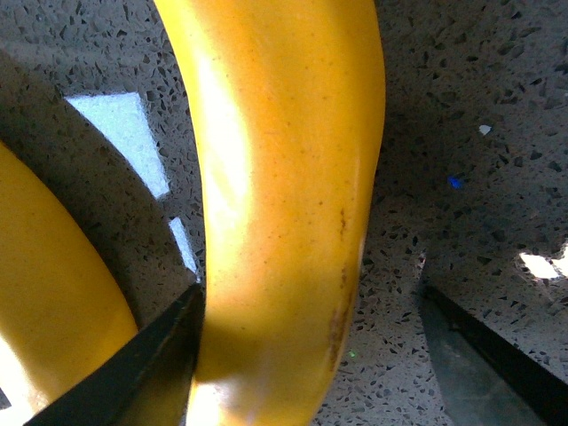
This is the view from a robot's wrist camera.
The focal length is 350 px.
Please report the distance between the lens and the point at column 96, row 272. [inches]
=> Somewhere near 4.3 inches.
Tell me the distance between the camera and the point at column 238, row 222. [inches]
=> Somewhere near 2.8 inches.
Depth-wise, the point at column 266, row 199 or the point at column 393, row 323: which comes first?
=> The point at column 266, row 199.
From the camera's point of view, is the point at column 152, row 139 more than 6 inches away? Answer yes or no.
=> No
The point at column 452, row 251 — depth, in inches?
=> Around 3.7 inches.
